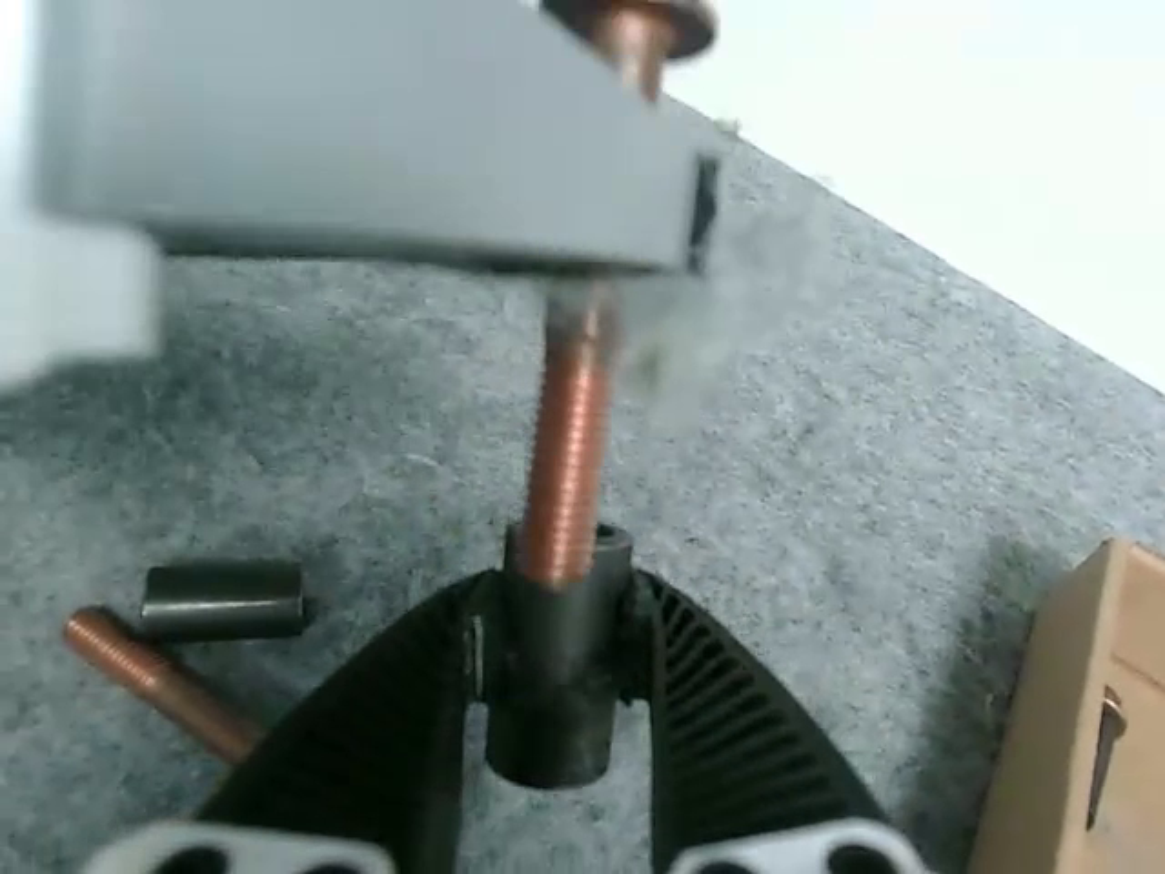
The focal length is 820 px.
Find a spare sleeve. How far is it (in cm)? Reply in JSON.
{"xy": [224, 598], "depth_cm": 18.9}
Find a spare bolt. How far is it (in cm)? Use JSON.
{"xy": [155, 683], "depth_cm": 17.9}
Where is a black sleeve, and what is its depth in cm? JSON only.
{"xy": [550, 700], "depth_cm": 11.5}
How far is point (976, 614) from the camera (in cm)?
26.9
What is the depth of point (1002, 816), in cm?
20.5
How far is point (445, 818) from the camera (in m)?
0.09
